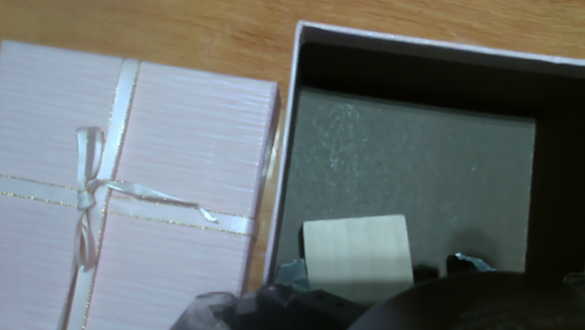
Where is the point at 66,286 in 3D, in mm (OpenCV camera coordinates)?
(-112, 60, 225)

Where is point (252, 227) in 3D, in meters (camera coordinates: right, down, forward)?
(-0.021, 0.032, 0.231)

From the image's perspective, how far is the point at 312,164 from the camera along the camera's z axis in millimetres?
265

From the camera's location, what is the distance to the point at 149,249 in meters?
0.228

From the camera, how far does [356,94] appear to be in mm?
270

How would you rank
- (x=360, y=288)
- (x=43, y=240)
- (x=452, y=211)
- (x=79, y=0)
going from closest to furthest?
(x=360, y=288) → (x=43, y=240) → (x=452, y=211) → (x=79, y=0)

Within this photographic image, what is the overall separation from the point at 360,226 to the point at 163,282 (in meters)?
0.102

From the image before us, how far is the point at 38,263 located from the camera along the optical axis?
227mm

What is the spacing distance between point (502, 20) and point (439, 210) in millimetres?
125

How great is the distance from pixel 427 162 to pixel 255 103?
0.107m

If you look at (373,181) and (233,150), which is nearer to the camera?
(233,150)

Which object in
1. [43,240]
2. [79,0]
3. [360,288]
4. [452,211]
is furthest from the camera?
[79,0]

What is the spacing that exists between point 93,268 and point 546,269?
233 mm

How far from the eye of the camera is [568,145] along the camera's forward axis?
0.231 m

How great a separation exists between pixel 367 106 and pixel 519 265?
126mm

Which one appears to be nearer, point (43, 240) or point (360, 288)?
point (360, 288)

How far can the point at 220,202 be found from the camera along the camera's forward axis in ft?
0.759

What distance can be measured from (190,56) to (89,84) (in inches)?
2.47

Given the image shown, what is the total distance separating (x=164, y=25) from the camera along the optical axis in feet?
0.918

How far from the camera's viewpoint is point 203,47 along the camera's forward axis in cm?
27.8

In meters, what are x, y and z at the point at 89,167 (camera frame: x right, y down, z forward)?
(-0.104, 0.002, 0.233)

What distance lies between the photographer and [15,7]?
0.926 ft

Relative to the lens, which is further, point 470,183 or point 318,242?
point 470,183
